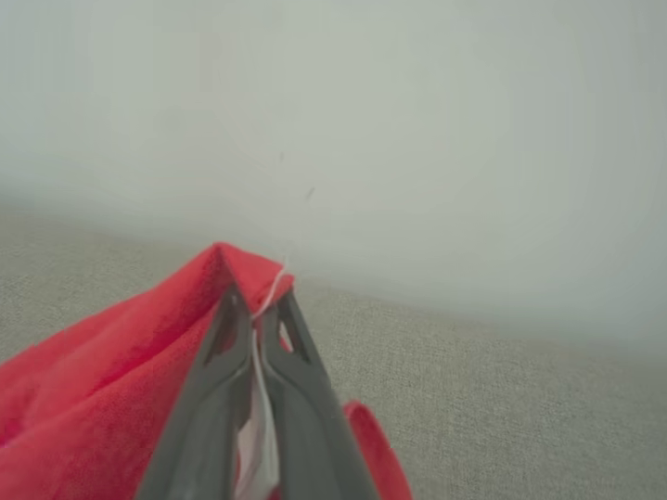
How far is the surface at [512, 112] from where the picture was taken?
412mm
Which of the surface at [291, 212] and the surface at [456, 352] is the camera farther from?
the surface at [291, 212]
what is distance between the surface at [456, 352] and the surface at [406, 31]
264mm
